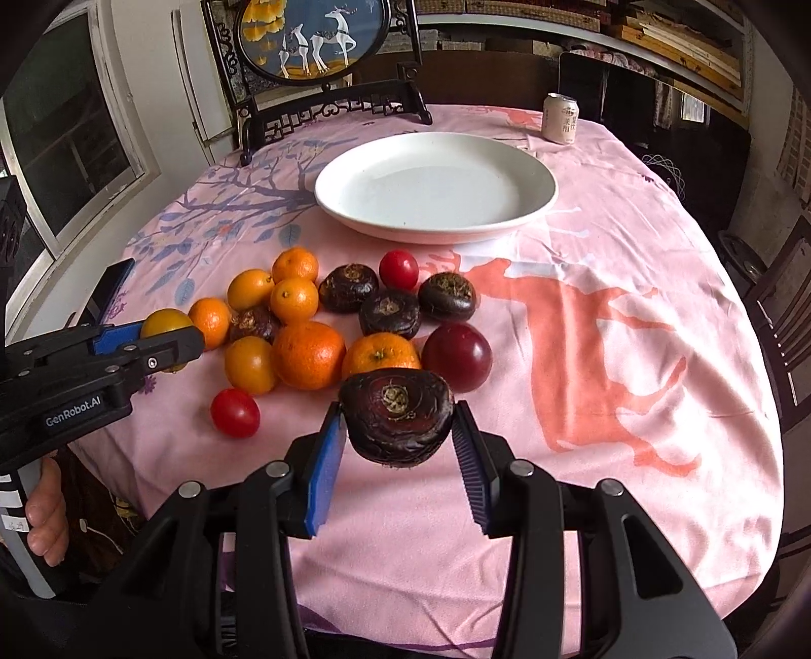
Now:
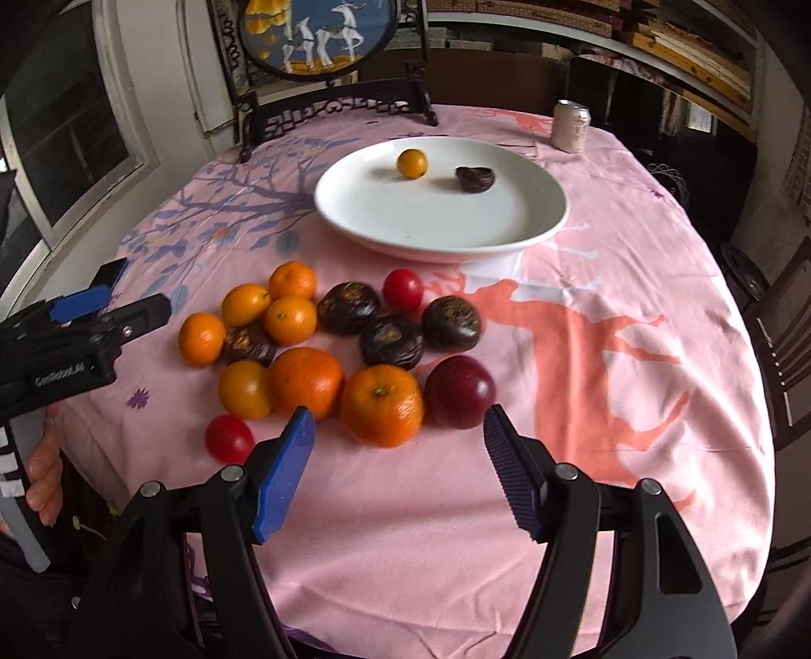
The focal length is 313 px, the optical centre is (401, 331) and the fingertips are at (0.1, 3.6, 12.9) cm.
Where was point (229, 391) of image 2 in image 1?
[235, 365]
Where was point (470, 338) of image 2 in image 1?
[466, 309]
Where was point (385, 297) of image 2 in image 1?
[383, 278]
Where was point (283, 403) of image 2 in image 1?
[286, 371]
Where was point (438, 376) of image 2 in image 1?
[435, 341]
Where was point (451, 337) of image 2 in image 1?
[447, 308]
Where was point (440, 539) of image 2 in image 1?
[441, 498]
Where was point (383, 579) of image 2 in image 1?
[385, 544]
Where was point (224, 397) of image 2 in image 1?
[229, 371]
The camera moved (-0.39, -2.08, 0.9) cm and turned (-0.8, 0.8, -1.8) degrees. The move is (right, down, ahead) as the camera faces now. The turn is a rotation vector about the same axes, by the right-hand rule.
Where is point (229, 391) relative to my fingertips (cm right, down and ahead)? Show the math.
In image 1: (235, 365)
Lens distortion: too large to triangulate
Estimated depth ≈ 16.4 cm
Right of the camera ≈ -10.2 cm
Down from the camera ≈ 3.5 cm
From the fingertips = (right, down, depth) - fingertips = (-10.2, 3.5, 16.4) - (0.1, 3.6, 12.9) = (-10.3, -0.1, 3.5) cm
Between the fingers? no
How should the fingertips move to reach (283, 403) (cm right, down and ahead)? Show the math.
In image 1: (286, 371)
Lens distortion: small
Without the rotation = (286, 371) rotated by (0.8, -0.8, 1.8) degrees = (280, 363)
Shift in y = 363 - 403 = -40 px
Pixels from centre = 363 - 331 = 32 px
Depth = (focal length × move down - pixels from centre × move ahead) / shift = (313 × (-2.08) - 32 × 0.9) / (-40) = (-651.04 - 28.8) / (-40) = -679.84 / (-40) = 17.0 cm
Right of the camera ≈ -6.9 cm
Down from the camera ≈ 4.2 cm
From the fingertips = (right, down, depth) - fingertips = (-6.9, 4.2, 17.0) - (0.1, 3.6, 12.9) = (-7.0, 0.6, 4.1) cm
Between the fingers? no
